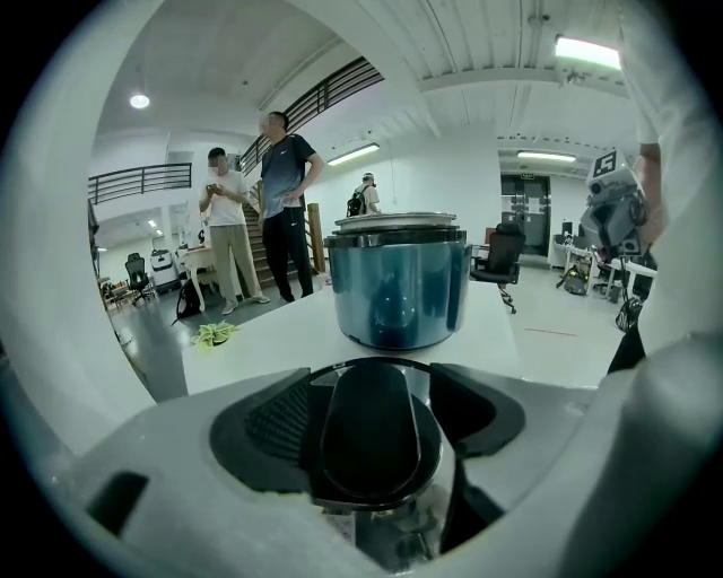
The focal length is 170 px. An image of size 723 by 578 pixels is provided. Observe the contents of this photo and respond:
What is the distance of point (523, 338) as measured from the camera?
4.174 feet

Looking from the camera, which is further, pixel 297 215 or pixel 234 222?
pixel 234 222

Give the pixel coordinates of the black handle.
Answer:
(367,434)

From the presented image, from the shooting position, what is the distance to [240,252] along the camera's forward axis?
5.257 ft

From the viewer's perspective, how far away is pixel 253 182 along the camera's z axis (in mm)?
3929

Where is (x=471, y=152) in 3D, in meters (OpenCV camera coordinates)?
(1.753, -2.257, 2.155)

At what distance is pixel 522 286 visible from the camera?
8.068 ft

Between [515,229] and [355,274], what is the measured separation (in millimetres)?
2658

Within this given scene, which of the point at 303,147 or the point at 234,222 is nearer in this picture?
the point at 303,147

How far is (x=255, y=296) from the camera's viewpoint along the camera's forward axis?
1821 millimetres

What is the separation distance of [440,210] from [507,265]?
1.52 m

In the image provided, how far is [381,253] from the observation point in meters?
0.21

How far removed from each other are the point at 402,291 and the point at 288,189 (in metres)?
1.34

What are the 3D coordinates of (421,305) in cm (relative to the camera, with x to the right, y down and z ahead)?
(7.4, 2.5, 22.3)

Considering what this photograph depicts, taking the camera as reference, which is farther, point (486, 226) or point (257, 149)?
point (257, 149)

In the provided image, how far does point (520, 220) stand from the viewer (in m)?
3.79

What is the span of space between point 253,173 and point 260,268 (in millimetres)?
3591

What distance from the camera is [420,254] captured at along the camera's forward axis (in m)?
0.20
